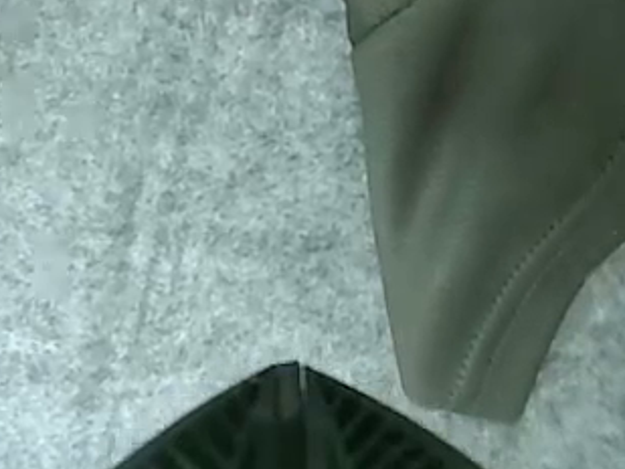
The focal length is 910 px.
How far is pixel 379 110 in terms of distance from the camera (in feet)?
0.59

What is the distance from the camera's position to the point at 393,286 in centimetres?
19.9

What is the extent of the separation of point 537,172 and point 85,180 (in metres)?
0.10

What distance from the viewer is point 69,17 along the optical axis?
0.20 m

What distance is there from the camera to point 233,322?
212mm

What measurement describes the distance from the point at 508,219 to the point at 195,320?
0.250ft

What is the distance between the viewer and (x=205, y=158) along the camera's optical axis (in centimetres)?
20.3

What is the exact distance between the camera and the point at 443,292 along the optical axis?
0.20 meters

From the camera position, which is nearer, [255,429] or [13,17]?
[255,429]

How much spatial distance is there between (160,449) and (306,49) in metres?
0.11

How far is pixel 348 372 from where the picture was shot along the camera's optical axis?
8.45 inches

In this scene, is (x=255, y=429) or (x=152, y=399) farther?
(x=152, y=399)

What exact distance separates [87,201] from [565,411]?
0.399ft

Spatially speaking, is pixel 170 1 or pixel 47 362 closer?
pixel 170 1

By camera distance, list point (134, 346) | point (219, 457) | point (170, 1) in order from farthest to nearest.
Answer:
point (134, 346), point (170, 1), point (219, 457)

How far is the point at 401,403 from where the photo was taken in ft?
0.71

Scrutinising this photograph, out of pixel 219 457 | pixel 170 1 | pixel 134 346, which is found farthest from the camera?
pixel 134 346

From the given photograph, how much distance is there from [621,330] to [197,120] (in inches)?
4.28

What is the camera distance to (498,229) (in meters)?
0.19

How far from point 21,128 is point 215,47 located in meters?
0.05

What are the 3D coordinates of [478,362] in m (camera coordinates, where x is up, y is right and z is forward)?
(-0.029, 0.037, 0.204)

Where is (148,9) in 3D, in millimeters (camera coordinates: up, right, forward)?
(48, -35, 195)

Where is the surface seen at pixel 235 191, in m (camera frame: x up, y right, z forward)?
(0.010, -0.017, 0.205)
